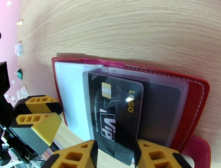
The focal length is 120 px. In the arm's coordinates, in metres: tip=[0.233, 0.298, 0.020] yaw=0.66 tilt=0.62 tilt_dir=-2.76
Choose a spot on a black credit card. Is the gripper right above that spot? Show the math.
Black credit card: at (116, 110)
Spot straight below the gripper: (119, 142)
Offset right in the picture ~ -0.003 m
Offset up in the picture ~ 0.032 m
Picture right, in the arm's axes = (cos(yaw), sin(yaw)) = (cos(0.66), sin(0.66)) = (0.790, 0.613)
Picture up, in the arm's axes = (-sin(yaw), cos(yaw)) = (-0.613, 0.790)
Move = offset right * picture right + offset up * picture up = -0.003 * (0.790, 0.613) + 0.032 * (-0.613, 0.790) = (-0.022, 0.023) m
New position = tip + move = (0.233, 0.298) + (-0.022, 0.023) = (0.211, 0.321) m
Length of the move = sqrt((-0.022)**2 + 0.023**2) = 0.032 m
Lined up (within 0.02 m)? 0.032 >= 0.02, so no
